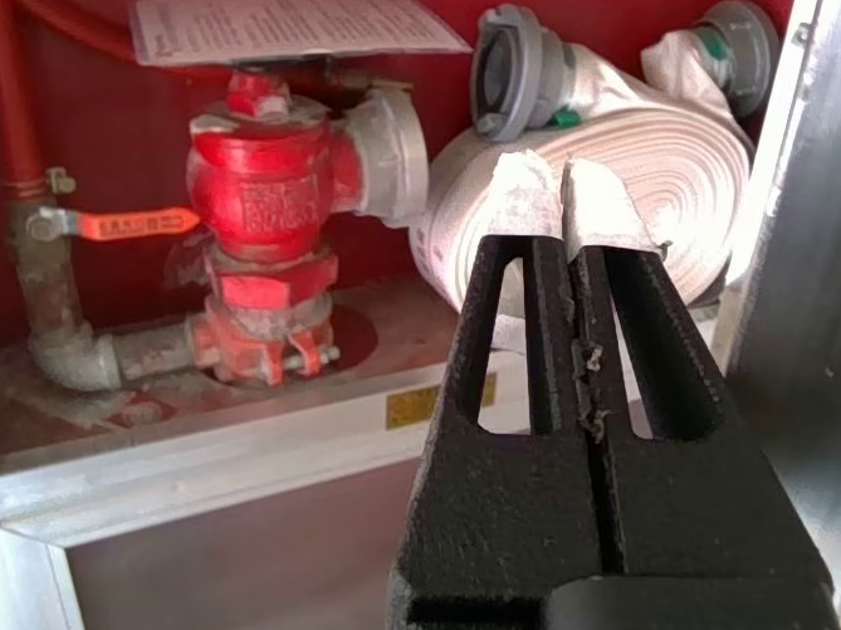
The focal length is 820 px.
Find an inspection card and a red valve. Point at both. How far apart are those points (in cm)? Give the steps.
Inspection card: at (297, 24), depth ≈ 53.4 cm
Red valve: at (267, 181), depth ≈ 55.5 cm
Gap in the image plane ≈ 10.5 cm
Depth gap = 55.5 − 53.4 = 2.1 cm
Distance = √(gap in the image plane² + depth gap²) = √(10.5² + 2.1²) = 10.7 cm
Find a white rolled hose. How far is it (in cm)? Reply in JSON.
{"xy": [673, 181], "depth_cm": 70.7}
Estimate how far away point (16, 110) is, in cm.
51.1
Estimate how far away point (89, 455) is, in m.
0.543
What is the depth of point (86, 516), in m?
0.558
